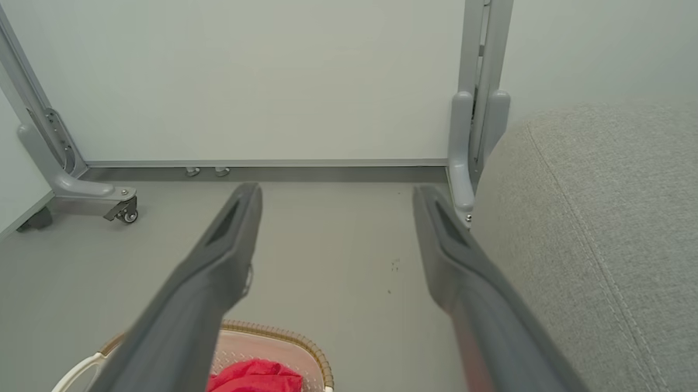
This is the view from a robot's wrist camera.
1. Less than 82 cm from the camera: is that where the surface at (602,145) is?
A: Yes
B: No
A: Yes
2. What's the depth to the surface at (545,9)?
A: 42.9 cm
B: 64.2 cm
B: 64.2 cm
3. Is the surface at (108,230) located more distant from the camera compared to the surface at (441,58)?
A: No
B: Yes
B: Yes
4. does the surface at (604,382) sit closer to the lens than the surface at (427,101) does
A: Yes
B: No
A: Yes
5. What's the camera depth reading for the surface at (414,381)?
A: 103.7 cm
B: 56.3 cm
B: 56.3 cm
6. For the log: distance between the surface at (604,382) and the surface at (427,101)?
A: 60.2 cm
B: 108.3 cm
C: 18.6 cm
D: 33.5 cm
A: 60.2 cm
